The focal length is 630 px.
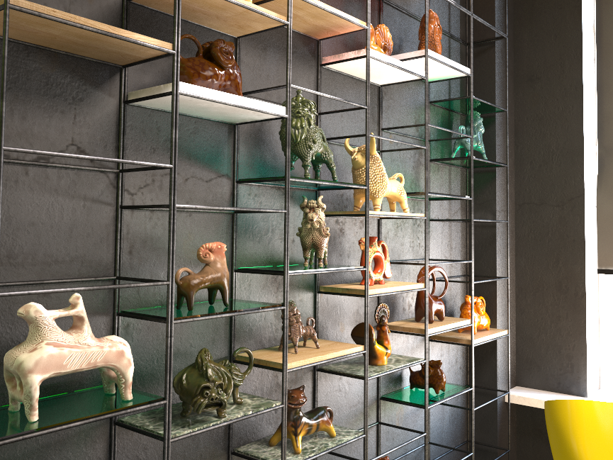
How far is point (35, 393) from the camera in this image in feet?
5.22

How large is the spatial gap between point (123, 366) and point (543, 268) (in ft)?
9.64

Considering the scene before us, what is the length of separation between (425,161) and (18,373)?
6.57ft

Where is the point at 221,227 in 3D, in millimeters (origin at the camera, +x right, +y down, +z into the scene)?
(-315, -9, 2338)

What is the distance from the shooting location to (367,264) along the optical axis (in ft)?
8.52

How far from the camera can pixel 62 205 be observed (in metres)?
1.86

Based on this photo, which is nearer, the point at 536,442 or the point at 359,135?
the point at 359,135

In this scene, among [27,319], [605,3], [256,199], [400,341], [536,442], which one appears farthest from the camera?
[536,442]

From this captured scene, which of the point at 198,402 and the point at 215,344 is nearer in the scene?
the point at 198,402

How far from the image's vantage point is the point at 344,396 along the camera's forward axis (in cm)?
293

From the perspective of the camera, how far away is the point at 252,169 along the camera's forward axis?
96.8 inches

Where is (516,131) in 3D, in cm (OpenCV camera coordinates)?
(138, -64, 403)

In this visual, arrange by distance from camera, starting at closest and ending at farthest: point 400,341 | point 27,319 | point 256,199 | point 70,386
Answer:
point 27,319 < point 70,386 < point 256,199 < point 400,341

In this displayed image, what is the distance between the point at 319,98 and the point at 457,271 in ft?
5.21

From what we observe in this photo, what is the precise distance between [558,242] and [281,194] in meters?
2.11

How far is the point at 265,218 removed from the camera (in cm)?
252

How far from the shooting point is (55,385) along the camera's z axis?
186 centimetres

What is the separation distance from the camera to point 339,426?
8.74 ft

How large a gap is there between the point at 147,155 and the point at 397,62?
1.28 metres

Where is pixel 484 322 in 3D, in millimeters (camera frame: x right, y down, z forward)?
(1024, 529, 3616)

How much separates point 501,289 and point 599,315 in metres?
0.69

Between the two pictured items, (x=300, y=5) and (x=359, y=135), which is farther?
(x=359, y=135)

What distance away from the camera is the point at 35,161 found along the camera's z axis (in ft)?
5.86
